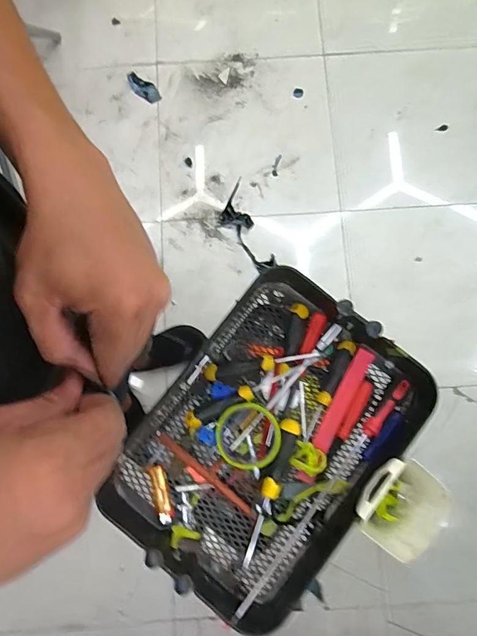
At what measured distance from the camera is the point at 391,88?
151.9 centimetres

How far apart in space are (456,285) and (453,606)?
3.127 ft

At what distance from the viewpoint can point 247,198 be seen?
1474 mm

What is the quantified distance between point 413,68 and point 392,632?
1.790 meters

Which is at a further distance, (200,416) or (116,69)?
(116,69)

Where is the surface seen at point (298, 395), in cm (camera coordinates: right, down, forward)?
(9.0, 11.7, 65.8)

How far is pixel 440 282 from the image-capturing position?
4.591 ft

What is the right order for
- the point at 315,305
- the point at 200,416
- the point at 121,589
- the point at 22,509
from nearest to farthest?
the point at 22,509 < the point at 200,416 < the point at 315,305 < the point at 121,589

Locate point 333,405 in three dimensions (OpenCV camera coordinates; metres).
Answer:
(0.142, 0.130, 0.651)

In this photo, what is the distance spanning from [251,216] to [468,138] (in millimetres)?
796

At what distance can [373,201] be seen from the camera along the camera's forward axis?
1.724 metres

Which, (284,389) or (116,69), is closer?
(284,389)

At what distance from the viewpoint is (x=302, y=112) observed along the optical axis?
4.985 feet

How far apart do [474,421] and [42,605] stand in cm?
138.6

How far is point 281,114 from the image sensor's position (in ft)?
5.034

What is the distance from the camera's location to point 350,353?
65.7 cm

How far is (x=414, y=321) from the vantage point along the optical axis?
54.57 inches

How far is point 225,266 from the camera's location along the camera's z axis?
1439mm

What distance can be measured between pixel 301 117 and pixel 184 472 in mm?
1314

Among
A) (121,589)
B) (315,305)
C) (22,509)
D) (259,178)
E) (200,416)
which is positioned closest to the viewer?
(22,509)

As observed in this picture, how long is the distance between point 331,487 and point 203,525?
0.648ft

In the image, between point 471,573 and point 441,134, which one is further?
point 441,134

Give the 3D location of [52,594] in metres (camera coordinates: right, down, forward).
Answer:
(-0.532, 0.790, 1.242)
